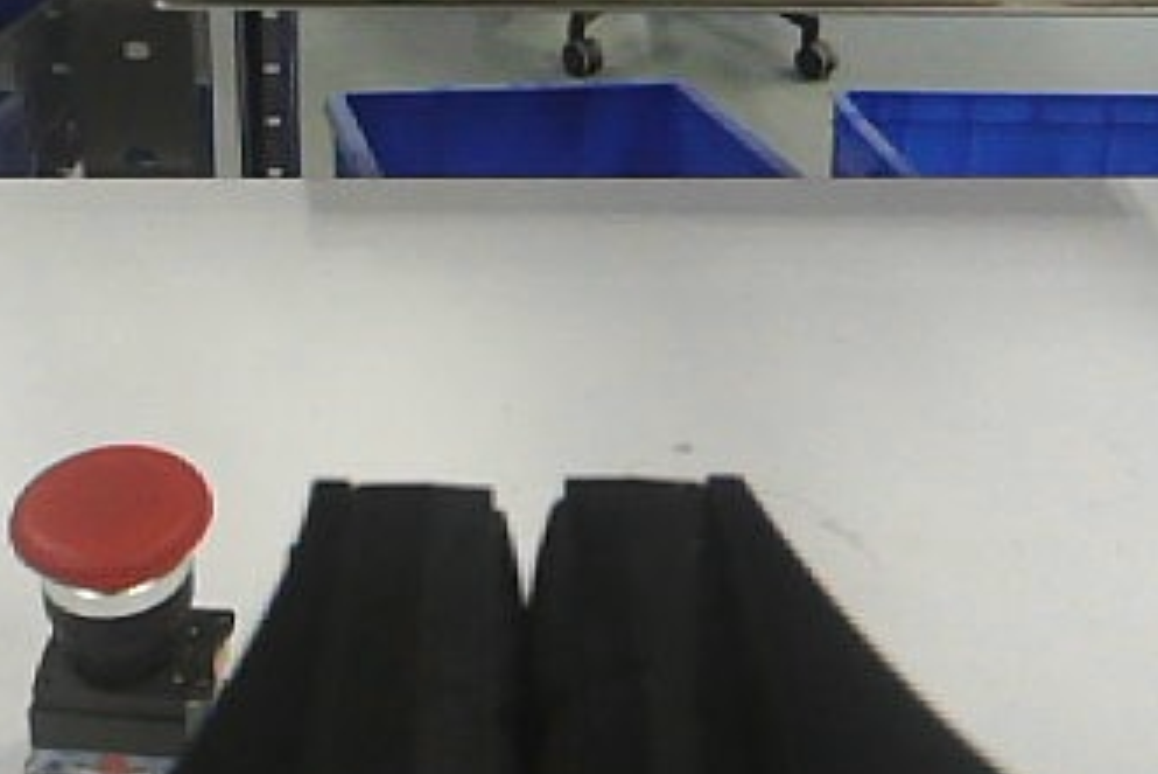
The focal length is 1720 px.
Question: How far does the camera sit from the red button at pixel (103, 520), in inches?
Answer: 13.2

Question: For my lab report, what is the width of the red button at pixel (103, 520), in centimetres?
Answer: 3.8

